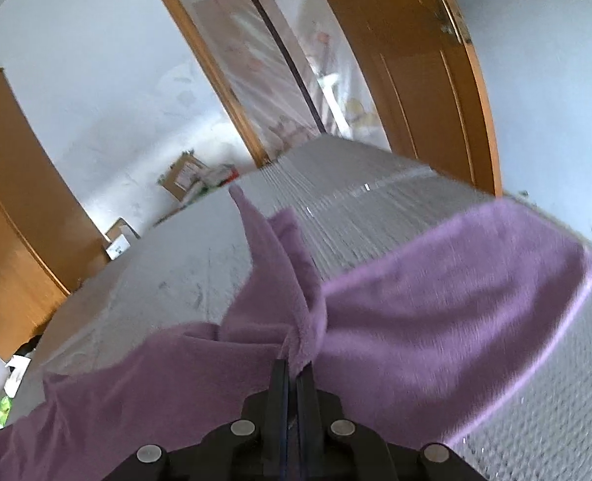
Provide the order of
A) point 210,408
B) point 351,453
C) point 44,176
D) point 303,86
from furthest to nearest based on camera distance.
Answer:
point 303,86 → point 44,176 → point 210,408 → point 351,453

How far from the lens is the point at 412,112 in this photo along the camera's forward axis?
134.4 centimetres

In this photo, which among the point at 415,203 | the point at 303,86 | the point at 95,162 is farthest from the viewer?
the point at 303,86

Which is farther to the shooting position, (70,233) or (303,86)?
(303,86)

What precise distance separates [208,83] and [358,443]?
5.097 feet

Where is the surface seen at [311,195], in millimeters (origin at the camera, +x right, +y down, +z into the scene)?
(21, -61, 403)

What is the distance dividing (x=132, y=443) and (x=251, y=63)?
1827 millimetres

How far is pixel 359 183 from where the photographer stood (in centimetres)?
37.4

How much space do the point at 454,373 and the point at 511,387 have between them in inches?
1.28

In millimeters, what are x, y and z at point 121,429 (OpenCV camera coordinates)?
(-128, 131, 158)

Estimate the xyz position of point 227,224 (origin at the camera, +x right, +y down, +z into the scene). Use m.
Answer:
(-0.104, -0.026, 0.451)

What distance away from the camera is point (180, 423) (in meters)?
0.147

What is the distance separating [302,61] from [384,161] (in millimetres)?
1541

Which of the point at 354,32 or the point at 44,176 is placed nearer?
the point at 44,176

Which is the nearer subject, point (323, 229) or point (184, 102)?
point (323, 229)

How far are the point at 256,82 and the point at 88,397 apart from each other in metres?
1.762

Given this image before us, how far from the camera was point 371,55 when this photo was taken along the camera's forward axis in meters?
1.378

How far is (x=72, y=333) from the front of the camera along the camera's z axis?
16.76 inches

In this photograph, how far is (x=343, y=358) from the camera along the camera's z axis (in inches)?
6.27

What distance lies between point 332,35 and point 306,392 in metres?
1.991

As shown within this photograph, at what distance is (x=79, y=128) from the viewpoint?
1.205m

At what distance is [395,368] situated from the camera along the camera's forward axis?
14.2 centimetres

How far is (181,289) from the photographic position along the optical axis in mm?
346
